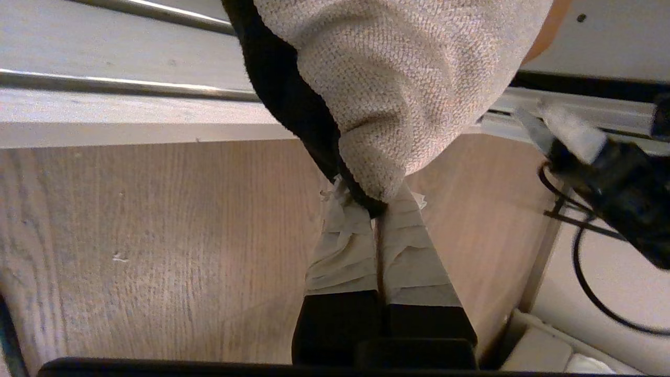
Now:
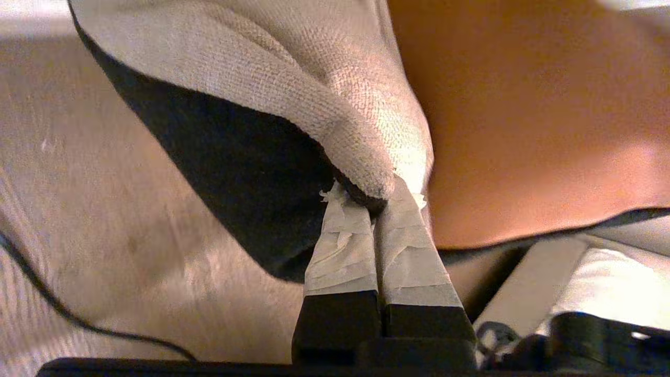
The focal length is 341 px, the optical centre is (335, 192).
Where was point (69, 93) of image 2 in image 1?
[164, 190]
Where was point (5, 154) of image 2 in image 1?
[69, 268]
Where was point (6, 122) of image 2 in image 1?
[83, 227]
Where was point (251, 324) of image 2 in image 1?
out of view
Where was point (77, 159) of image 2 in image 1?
[148, 271]
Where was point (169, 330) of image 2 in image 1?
out of view
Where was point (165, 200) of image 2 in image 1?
[226, 317]
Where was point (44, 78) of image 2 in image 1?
[143, 172]
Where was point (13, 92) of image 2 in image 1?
[104, 189]
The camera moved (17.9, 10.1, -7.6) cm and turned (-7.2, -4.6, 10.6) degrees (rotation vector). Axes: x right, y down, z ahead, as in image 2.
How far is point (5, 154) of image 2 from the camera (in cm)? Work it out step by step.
Match in image 1: (69, 268)
Lens distortion: small
Corrected for the turn = (69, 268) rotated by (7.2, 4.6, -10.6) degrees = (130, 262)
Parallax in x = 130 − 5 = 125 px
Pixels from centre = 130 − 335 = -205 px
Depth = (focal length × move right − pixels from centre × move ahead) / parallax = (341 × 17.9 − (-205) × (-7.6)) / 125 = (6103.9 − 1558) / 125 = 4545.9 / 125 = 36.4 cm
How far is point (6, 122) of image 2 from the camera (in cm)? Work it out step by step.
Match in image 1: (83, 227)
Lens distortion: small
Corrected for the turn = (83, 227) rotated by (7.2, 4.6, -10.6) degrees = (132, 224)
Parallax in x = 132 − 6 = 126 px
Pixels from centre = 132 − 335 = -203 px
Depth = (focal length × move right − pixels from centre × move ahead) / parallax = (341 × 17.9 − (-203) × (-7.6)) / 126 = (6103.9 − 1542.8) / 126 = 4561.1 / 126 = 36.2 cm
